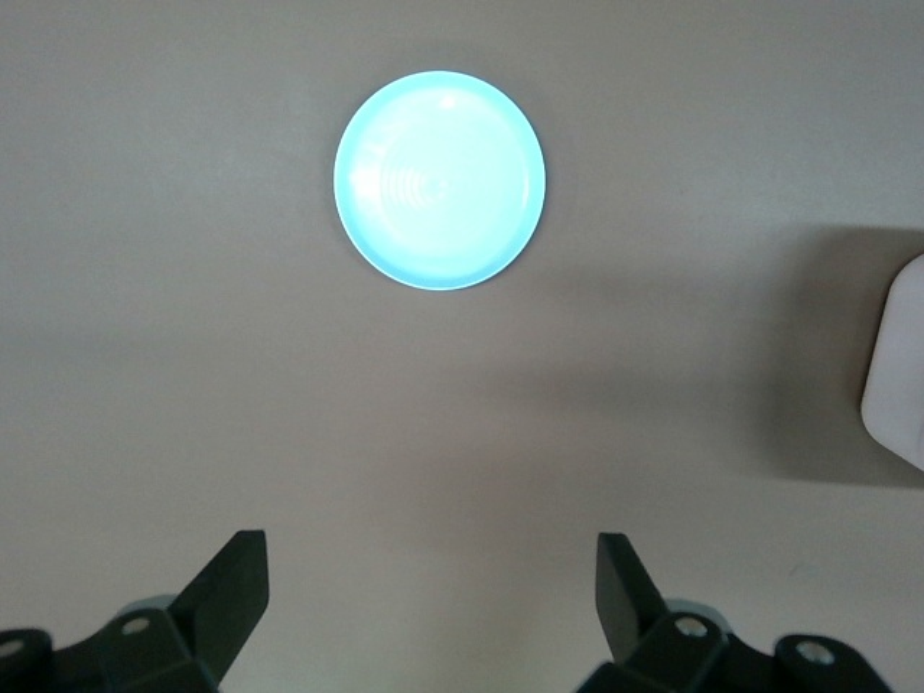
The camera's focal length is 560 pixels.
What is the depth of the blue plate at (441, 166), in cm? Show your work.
Real size ≈ 18.4 cm
Edges: (439, 72), (439, 289)
Apparent size = 289 − 72 = 217 px
Depth = focal length × real size / apparent size = 560 × 18.4 / 217 = 47.5 cm
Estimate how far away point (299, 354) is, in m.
0.541
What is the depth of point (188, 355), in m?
0.541
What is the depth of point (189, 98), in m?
0.489
